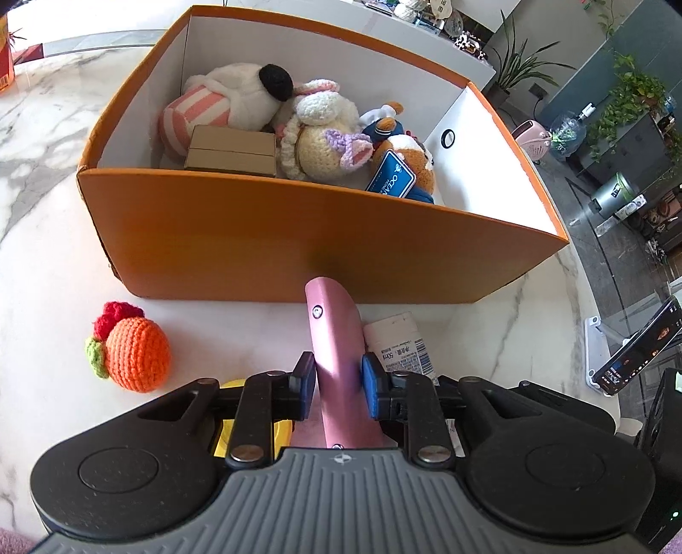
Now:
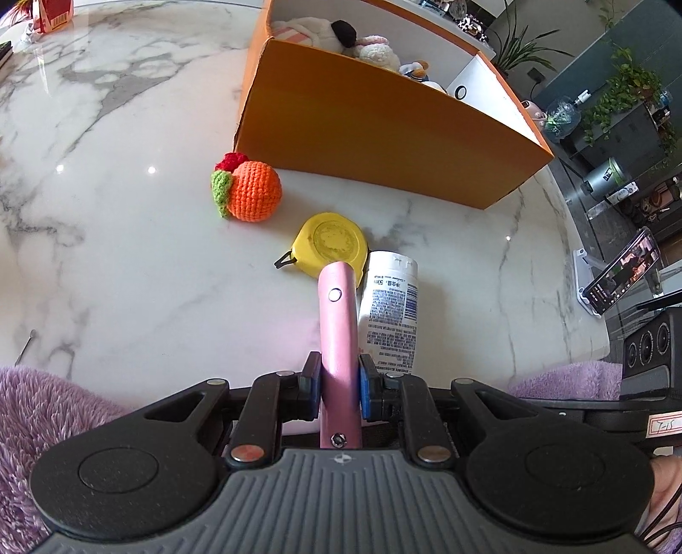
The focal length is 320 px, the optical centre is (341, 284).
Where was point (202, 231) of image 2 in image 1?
[97, 395]
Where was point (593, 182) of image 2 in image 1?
[601, 200]
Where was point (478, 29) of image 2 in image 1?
[476, 46]
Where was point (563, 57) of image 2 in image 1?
[565, 71]
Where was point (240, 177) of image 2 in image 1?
[111, 350]
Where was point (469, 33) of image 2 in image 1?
[466, 51]
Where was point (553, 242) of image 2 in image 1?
[562, 316]
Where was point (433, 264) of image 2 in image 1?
hidden
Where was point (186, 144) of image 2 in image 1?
[81, 270]
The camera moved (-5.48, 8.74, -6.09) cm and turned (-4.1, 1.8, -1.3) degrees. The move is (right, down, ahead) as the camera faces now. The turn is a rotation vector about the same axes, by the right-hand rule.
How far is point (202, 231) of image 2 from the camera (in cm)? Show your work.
Match in image 1: (97, 395)
Lens distortion: too large to triangulate
Estimated depth ≈ 19.7 cm
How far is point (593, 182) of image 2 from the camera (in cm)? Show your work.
Match in image 1: (601, 200)
Lens distortion: too large to triangulate
Estimated depth ≈ 192.6 cm
